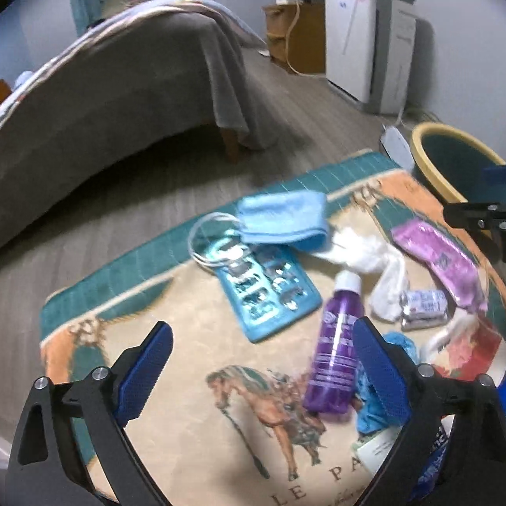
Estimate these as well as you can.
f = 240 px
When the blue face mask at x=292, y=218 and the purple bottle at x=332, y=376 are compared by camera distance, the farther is the blue face mask.
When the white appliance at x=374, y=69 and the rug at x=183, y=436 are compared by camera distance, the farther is the white appliance.
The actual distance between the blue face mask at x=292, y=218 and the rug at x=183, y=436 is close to 20 centimeters.
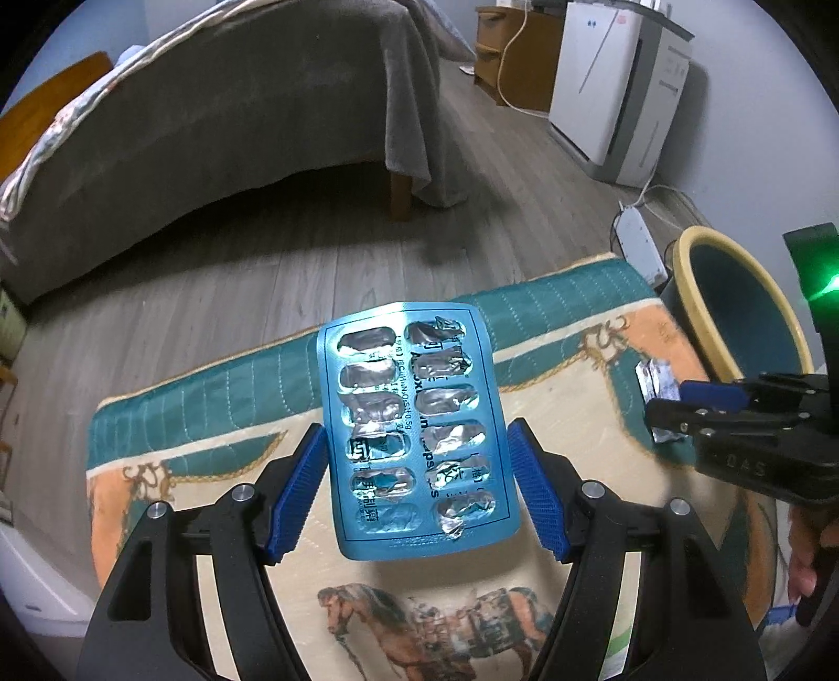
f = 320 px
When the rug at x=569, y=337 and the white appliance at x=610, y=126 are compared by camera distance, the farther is the white appliance.
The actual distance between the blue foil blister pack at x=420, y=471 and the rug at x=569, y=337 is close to 14 centimeters.
